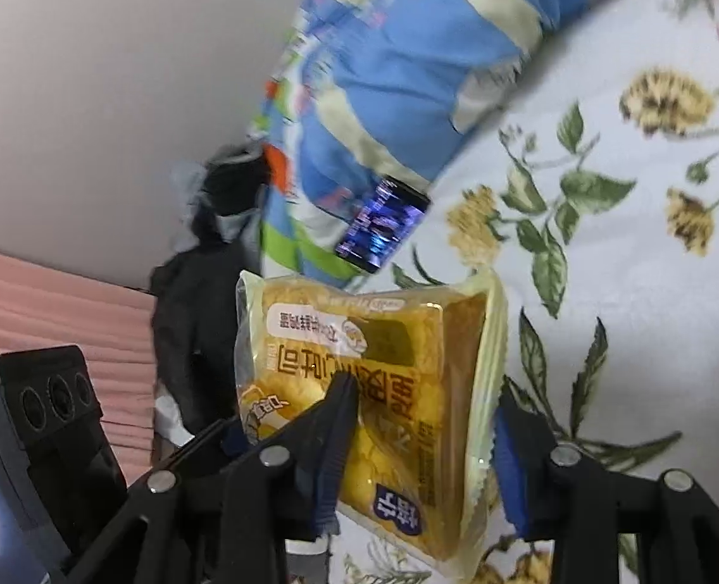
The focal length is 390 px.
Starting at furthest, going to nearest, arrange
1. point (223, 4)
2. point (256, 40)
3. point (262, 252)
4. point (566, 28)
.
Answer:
point (256, 40)
point (223, 4)
point (262, 252)
point (566, 28)

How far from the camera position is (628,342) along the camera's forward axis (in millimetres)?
236

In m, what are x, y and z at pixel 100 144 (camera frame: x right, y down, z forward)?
(-0.858, -0.456, 0.982)

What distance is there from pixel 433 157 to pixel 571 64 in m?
0.20

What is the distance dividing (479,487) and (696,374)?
0.20 metres

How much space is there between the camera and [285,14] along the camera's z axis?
81.3 cm

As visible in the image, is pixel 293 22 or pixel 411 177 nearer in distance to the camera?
pixel 411 177

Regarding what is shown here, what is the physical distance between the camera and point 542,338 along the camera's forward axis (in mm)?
310

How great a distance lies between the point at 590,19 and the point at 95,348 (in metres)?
1.70

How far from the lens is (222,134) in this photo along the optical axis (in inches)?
41.94

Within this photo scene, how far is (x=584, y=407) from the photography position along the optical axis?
0.26 meters

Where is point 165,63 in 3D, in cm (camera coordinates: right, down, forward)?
(-56.6, -61.6, 84.3)

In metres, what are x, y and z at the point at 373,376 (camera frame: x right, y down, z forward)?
(0.004, 0.028, 0.129)

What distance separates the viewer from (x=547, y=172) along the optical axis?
0.33 m

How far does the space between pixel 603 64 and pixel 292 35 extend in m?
0.81

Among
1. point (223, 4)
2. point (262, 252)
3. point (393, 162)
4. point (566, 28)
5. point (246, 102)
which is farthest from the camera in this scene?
point (246, 102)

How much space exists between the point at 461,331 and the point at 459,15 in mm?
347

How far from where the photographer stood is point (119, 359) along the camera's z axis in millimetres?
1296

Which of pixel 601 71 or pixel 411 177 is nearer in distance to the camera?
pixel 601 71

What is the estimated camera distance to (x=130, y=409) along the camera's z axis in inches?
46.75

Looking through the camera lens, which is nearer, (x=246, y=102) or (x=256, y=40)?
(x=256, y=40)

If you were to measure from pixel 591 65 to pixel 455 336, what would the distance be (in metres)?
0.36

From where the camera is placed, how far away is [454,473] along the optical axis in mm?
107
